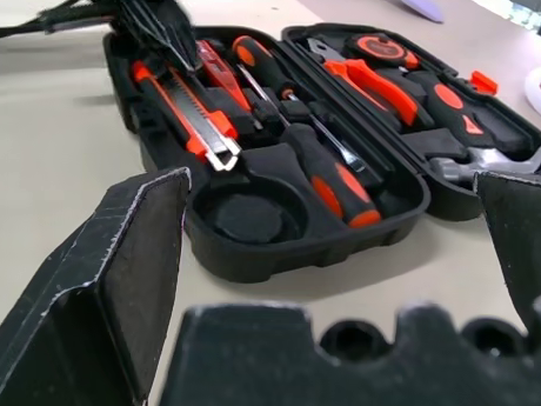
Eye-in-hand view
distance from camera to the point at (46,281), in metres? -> 0.062
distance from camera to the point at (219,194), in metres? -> 0.251
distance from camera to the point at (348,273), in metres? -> 0.242
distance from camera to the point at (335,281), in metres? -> 0.237
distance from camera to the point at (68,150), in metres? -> 0.281
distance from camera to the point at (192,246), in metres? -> 0.230
